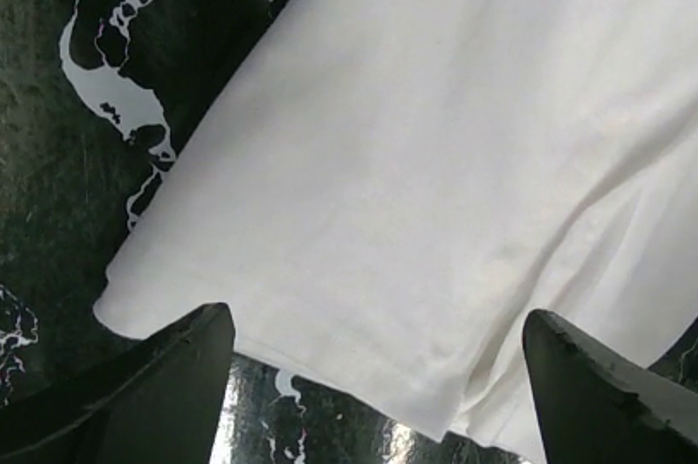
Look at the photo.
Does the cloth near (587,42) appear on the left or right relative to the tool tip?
right
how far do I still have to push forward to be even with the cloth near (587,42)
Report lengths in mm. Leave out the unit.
110
